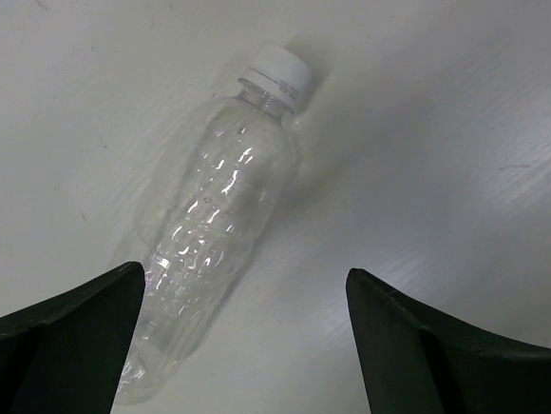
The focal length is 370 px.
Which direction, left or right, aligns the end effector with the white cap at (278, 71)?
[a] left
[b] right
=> [b]
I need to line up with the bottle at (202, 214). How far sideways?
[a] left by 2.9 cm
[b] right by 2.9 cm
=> [a]
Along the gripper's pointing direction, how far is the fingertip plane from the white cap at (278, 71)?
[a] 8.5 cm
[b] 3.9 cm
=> [a]
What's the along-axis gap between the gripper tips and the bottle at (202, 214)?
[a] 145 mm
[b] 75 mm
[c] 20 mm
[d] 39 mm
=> [b]
